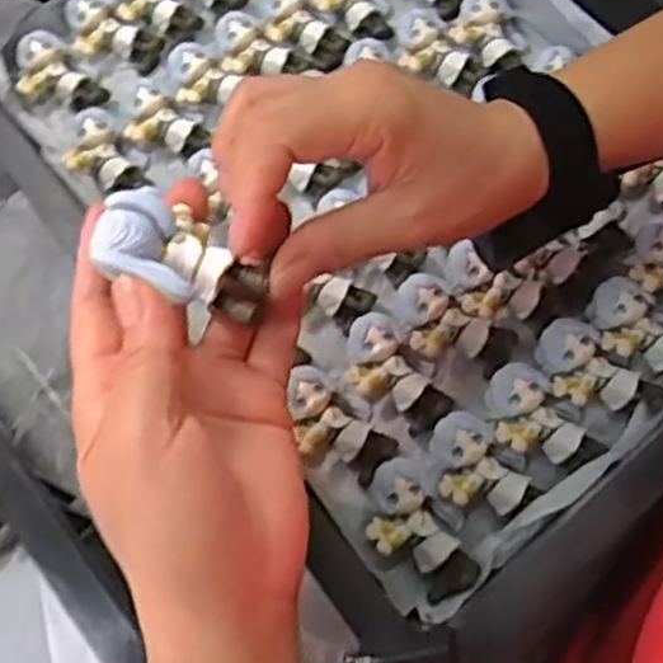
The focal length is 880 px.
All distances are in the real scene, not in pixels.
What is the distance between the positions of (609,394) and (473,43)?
0.699 feet

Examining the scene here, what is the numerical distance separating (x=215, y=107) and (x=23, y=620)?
0.939 ft

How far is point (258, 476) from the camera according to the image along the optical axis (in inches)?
11.54

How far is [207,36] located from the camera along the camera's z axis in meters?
0.53

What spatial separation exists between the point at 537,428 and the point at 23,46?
1.198 feet

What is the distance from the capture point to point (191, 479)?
0.883 ft

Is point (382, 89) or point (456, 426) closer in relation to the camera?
point (382, 89)

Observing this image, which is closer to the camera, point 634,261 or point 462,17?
point 634,261

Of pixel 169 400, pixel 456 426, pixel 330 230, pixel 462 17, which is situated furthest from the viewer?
pixel 462 17

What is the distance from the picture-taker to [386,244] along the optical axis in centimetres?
30.8

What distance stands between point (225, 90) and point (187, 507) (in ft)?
0.99

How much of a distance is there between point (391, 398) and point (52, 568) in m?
0.17

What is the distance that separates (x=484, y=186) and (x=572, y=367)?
0.14 metres

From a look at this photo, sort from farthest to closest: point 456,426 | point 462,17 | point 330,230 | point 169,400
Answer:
point 462,17 > point 456,426 > point 330,230 > point 169,400

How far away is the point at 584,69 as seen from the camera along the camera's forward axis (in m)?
0.34

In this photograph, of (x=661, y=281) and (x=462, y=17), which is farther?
(x=462, y=17)

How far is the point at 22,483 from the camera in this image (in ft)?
1.18

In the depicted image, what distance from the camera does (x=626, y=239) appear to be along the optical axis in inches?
17.52

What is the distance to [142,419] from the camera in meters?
0.27

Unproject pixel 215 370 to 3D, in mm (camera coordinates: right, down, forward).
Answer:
(-41, 13, 314)

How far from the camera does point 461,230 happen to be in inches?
12.32

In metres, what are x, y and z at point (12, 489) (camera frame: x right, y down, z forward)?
(-0.126, 0.062, 0.361)

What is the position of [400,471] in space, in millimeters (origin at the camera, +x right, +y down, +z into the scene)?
(32, 63, 405)
